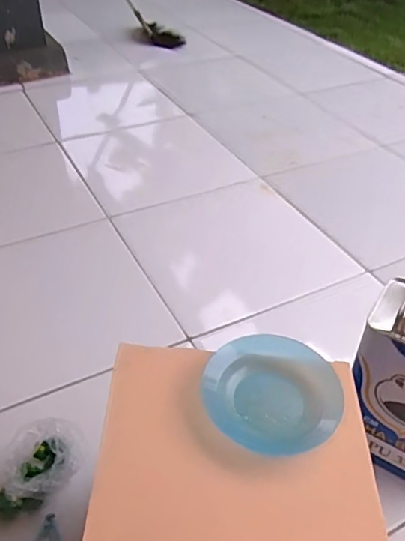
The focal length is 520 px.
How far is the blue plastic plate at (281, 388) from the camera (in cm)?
49.8
